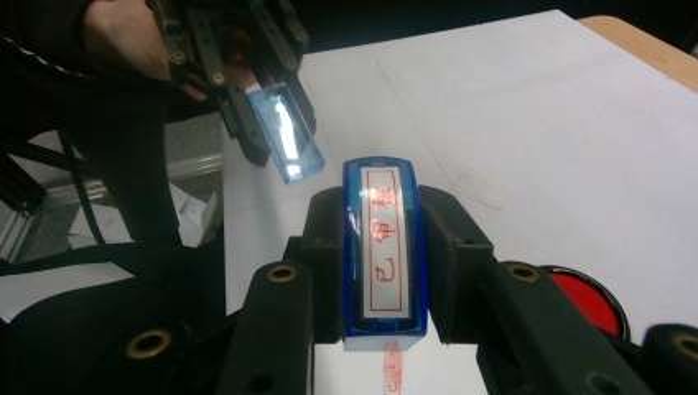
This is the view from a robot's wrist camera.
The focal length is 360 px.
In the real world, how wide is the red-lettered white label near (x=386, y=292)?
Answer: ~1.1 cm.
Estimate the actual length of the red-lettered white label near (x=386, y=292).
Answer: ~3.8 cm.
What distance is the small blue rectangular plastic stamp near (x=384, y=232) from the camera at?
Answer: ~8.9 cm.
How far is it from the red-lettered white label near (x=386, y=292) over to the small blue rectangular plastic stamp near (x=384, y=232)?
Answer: ~1.4 cm.
